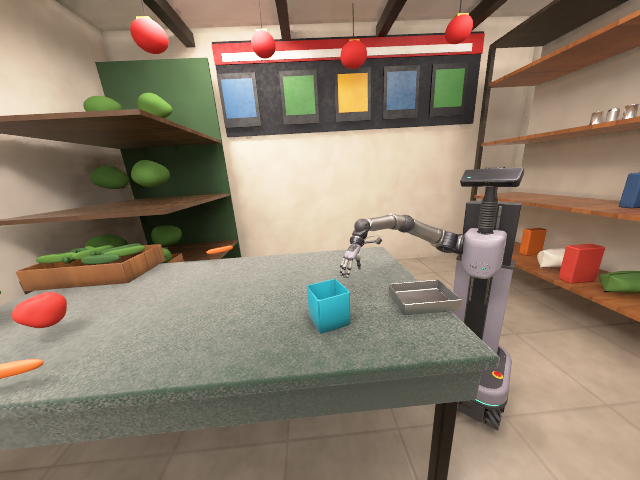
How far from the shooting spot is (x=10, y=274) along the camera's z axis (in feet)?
5.358

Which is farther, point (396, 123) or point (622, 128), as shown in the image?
point (396, 123)

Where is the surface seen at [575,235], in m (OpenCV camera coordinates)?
(2.492, -0.044, 2.232)

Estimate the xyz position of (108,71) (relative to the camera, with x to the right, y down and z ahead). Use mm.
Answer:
(-2234, -1780, 2417)

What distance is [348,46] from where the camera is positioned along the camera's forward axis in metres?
2.288

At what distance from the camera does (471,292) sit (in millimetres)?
1334

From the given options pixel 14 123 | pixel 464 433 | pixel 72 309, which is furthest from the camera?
pixel 14 123

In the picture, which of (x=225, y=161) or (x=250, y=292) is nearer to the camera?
(x=250, y=292)

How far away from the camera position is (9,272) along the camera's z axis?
5.343ft

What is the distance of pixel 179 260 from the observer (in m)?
1.960

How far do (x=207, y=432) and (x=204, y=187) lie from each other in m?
2.425

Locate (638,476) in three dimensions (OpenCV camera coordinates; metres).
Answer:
(1.391, 1.033, 0.999)

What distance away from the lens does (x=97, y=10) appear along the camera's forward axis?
2234mm

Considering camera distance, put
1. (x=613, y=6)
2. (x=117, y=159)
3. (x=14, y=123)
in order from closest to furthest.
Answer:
(x=14, y=123), (x=613, y=6), (x=117, y=159)

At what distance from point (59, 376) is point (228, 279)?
0.706 meters

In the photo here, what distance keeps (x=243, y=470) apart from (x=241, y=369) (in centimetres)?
83.0

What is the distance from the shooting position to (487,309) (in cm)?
130.5

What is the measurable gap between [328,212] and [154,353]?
105.61 inches

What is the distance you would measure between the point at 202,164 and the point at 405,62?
273.7 cm

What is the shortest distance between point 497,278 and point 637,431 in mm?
1007

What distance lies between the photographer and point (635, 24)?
1.429 metres

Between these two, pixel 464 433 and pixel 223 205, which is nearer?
pixel 464 433

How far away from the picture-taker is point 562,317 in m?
2.020
